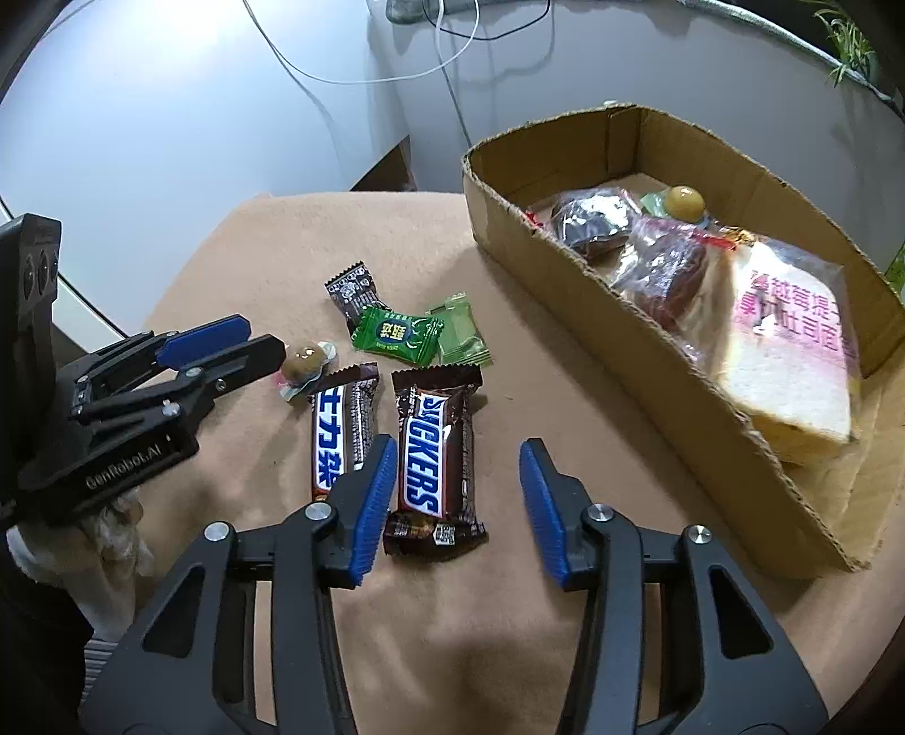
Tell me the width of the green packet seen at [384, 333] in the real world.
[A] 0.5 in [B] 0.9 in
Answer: [B]
